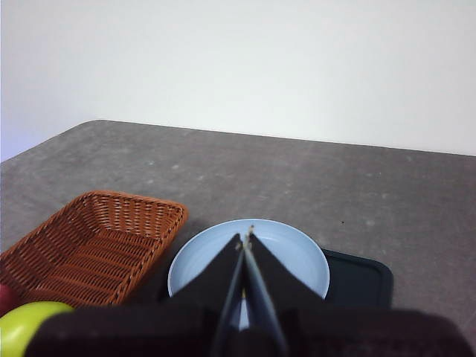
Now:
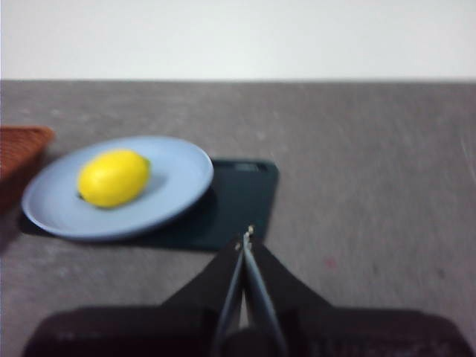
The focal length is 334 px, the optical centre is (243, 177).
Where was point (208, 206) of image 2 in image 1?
hidden
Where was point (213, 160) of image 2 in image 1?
[326, 253]
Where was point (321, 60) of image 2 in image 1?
[433, 131]
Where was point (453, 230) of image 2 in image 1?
out of view
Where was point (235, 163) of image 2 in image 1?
[347, 258]
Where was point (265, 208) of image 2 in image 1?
hidden
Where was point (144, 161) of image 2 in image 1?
hidden
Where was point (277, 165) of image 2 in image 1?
[389, 265]
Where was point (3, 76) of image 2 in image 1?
[127, 119]
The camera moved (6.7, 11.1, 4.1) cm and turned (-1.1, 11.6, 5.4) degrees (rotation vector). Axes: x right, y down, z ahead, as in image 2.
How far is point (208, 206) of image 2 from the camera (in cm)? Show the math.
Same point in image 1: hidden, so can't triangulate
Depth ≈ 37.3 cm
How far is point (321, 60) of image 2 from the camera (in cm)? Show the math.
Same point in image 1: (433, 131)
Lens distortion: small
Without the rotation = (433, 131) rotated by (1.1, -11.6, -5.4) degrees = (347, 115)
Parallax in y = 115 − 60 = 55 px
Pixels from centre = 115 − 177 = -62 px
Depth = (focal length × move down − pixels from centre × move ahead) ÷ parallax = (334 × 11.1 − (-62) × 4.1) ÷ 55 = (3707.4 − (-254.2)) ÷ 55 = 3961.6 ÷ 55 = 72.0 cm
